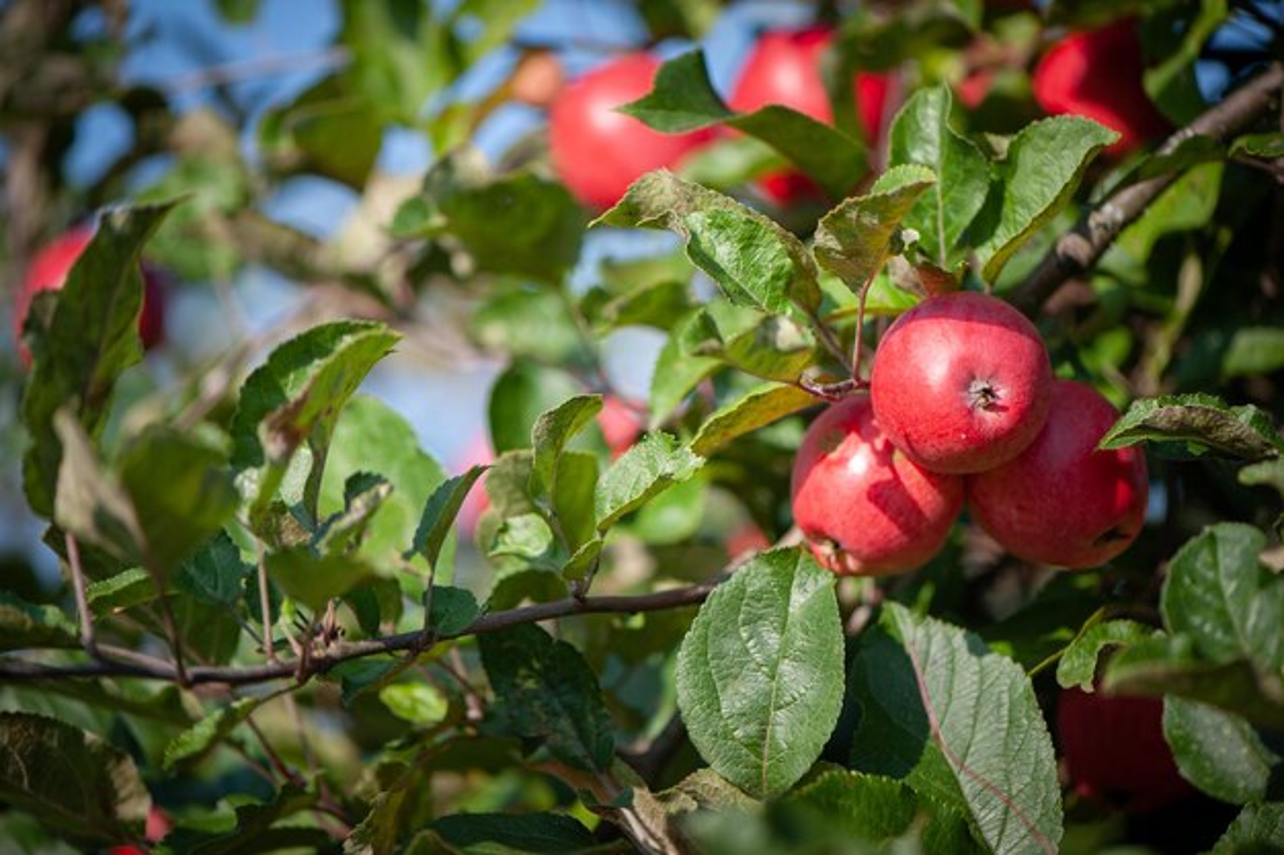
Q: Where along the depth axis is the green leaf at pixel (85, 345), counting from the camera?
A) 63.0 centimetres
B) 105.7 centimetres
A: A
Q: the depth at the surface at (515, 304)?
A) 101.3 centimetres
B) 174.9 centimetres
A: A
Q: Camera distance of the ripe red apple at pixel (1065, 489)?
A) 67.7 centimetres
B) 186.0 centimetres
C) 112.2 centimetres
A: A
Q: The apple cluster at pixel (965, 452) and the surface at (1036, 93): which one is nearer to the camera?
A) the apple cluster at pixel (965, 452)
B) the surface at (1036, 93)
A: A
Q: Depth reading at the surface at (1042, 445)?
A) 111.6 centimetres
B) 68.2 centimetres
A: B
